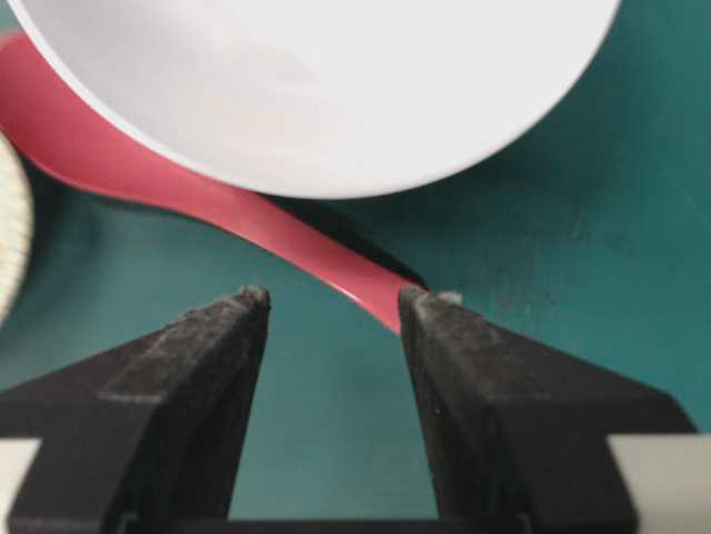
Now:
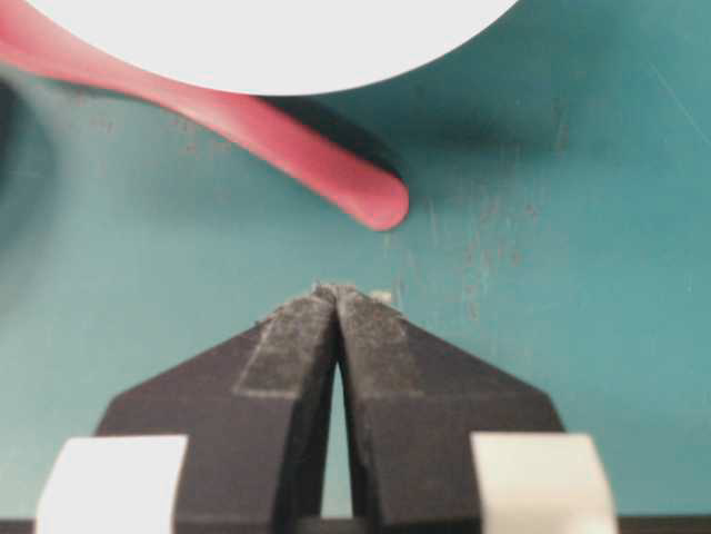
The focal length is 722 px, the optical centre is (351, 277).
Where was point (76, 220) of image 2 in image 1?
[116, 301]
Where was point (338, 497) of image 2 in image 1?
out of view
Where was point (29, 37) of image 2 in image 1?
[82, 129]
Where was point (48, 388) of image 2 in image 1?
hidden
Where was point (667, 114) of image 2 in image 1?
[677, 209]
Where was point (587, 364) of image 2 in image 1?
hidden
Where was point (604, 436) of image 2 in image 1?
hidden
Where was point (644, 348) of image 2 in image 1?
hidden
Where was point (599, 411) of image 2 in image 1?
hidden
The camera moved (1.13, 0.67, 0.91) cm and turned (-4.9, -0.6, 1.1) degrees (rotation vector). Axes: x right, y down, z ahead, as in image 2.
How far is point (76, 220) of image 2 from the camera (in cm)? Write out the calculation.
Match in image 1: (116, 301)
Lens distortion: small
Corrected for the turn = (116, 301) rotated by (4.9, 0.6, -1.1) degrees = (124, 244)
Disparity in x = 124 − 76 = 48 px
Pixels from centre = 124 − 351 = -227 px
Depth = (focal length × move right − pixels from centre × move ahead) / disparity = (722 × 1.13 − (-227) × 0.91) / 48 = (815.86 − (-206.57)) / 48 = 1022.43 / 48 = 21.3 cm
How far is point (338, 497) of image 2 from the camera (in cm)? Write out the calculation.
Match in image 1: out of view, so can't triangulate
Depth ≈ 23.7 cm
